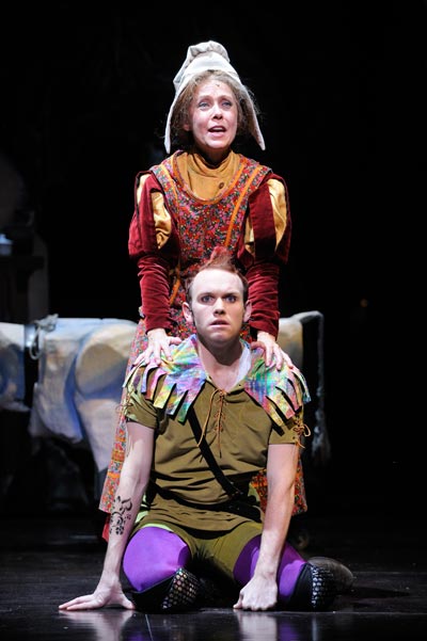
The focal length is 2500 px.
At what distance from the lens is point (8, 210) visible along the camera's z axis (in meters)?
12.8

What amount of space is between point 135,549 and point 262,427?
41cm

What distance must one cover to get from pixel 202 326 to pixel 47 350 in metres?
3.62

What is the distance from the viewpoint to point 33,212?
493 inches

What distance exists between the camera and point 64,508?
11.8 m

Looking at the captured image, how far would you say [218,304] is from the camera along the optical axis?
5.76 metres

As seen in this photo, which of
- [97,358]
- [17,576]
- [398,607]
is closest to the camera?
[398,607]

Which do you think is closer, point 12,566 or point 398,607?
point 398,607

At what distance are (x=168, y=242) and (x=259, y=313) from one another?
30 centimetres

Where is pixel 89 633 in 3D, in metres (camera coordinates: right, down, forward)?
(-0.24, 0.61, 4.90)

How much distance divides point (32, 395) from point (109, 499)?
10.7 feet

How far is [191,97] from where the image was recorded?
629 cm

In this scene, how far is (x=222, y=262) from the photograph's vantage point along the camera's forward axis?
5.91 meters

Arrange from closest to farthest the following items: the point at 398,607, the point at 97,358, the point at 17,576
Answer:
the point at 398,607 < the point at 17,576 < the point at 97,358

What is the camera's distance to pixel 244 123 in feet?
21.1

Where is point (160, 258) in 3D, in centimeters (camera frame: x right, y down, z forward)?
(-13, -15, 621)

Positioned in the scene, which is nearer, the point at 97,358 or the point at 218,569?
the point at 218,569

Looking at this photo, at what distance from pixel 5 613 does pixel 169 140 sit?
1466mm

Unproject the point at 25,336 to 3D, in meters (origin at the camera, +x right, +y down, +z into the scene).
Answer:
(-0.71, 0.06, 9.45)

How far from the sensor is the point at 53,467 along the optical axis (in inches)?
476

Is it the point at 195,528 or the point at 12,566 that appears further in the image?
the point at 12,566

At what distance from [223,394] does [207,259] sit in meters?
0.51

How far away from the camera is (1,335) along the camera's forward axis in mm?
9505
